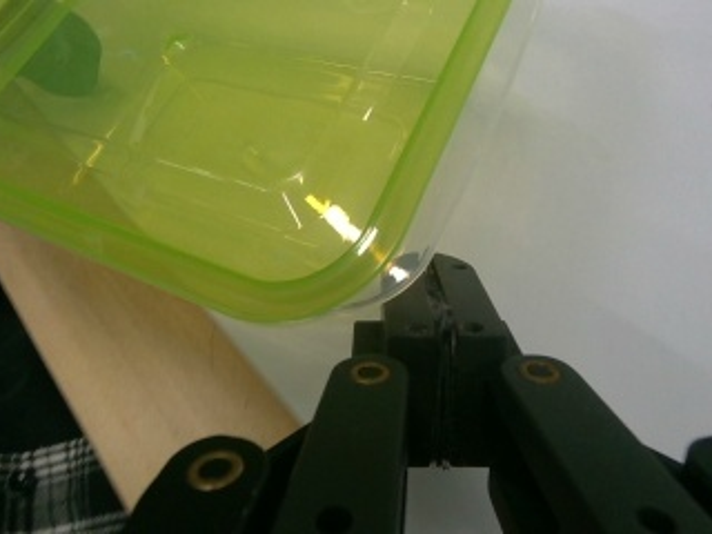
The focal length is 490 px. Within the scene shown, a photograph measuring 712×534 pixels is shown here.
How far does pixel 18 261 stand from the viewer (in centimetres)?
19.6

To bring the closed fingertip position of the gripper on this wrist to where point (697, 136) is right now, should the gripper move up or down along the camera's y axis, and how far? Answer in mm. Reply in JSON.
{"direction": "up", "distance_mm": 41}

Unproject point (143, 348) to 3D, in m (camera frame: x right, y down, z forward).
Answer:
(-0.072, 0.028, 0.169)

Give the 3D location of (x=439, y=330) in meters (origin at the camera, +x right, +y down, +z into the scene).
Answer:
(0.014, 0.011, 0.081)

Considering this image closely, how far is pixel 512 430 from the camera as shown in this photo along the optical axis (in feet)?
0.21

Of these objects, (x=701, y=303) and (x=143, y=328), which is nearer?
(x=701, y=303)

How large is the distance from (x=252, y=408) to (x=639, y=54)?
6.19 inches

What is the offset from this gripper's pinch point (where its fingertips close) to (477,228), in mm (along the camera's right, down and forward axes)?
(19, -17, 22)

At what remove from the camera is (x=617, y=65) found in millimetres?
138

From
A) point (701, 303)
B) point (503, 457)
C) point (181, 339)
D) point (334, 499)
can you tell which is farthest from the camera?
point (181, 339)

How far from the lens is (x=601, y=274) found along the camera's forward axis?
0.12 m

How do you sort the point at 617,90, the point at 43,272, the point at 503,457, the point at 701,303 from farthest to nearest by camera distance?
the point at 43,272 > the point at 617,90 > the point at 701,303 > the point at 503,457

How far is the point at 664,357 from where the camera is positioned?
11.0 centimetres

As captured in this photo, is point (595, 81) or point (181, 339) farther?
point (181, 339)

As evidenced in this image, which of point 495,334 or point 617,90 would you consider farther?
point 617,90

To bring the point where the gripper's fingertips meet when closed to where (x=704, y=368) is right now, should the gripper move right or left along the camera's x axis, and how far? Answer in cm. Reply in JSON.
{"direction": "right", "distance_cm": 6.5}

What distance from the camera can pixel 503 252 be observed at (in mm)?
129

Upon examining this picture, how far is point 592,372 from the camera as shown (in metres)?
0.11

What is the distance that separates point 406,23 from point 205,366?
134 mm

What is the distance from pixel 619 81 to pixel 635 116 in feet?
0.04

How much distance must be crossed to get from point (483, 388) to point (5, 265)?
20.1 centimetres

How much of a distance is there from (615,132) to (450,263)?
2.45 inches

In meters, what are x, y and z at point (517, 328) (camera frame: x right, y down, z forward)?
(0.041, 0.016, 0.122)

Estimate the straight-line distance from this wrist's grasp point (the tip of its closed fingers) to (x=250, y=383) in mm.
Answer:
70

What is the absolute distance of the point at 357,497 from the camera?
0.05m

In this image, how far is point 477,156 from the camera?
14.1cm

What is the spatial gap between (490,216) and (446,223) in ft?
0.04
